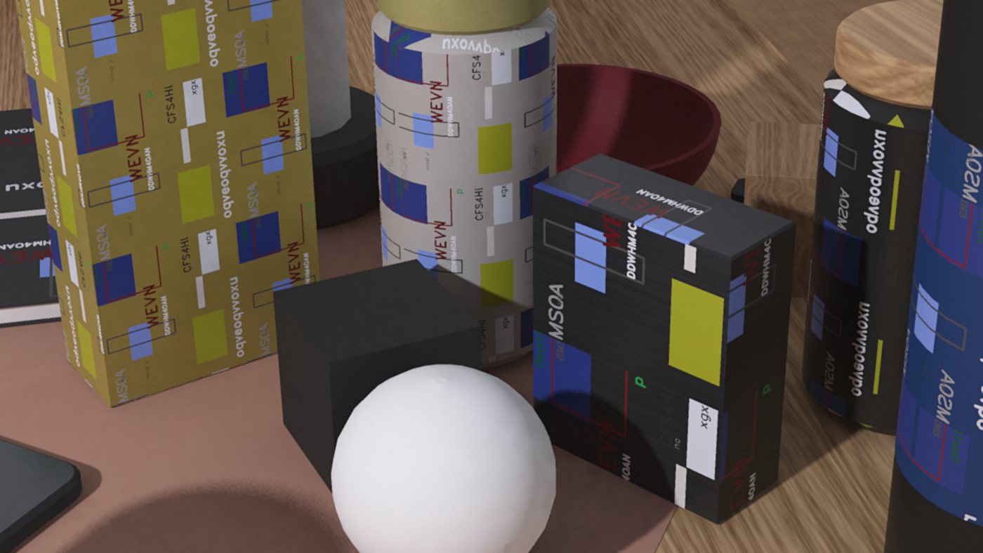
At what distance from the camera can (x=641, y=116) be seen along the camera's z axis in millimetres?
804

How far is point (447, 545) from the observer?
513 millimetres

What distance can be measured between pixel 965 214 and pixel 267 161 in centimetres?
26.0

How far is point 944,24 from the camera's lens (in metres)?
0.472

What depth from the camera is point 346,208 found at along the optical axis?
2.498 feet

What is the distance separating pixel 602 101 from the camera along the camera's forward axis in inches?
31.95

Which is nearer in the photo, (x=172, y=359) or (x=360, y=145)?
(x=172, y=359)

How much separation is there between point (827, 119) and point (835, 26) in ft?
7.470

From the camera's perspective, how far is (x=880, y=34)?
57.8 cm

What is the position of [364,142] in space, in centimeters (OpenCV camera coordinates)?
(-5.3, -5.6, 76.0)

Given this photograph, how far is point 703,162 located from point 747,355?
0.194 metres

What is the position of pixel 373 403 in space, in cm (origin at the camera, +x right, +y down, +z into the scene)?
(-3.4, 3.7, 52.9)

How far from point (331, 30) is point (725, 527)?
28.6 centimetres

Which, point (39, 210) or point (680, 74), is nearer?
point (39, 210)

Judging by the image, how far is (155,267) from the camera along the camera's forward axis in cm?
62.8

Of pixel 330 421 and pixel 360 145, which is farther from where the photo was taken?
pixel 360 145

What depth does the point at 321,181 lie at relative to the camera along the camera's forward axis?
75.0 centimetres
